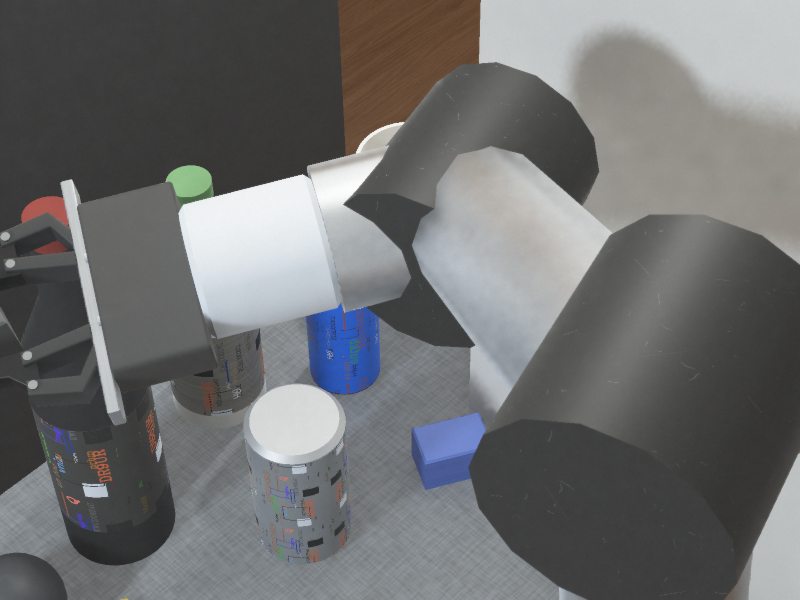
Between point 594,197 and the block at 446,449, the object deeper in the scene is the block at 446,449.
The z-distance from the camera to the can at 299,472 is 41.2 in.
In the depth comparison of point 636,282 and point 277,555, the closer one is point 636,282.
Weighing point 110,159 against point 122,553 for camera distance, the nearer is point 122,553.
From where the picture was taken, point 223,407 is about 47.0 in away.
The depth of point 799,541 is 40.3 in.
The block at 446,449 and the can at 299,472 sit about 5.6 in from each other.
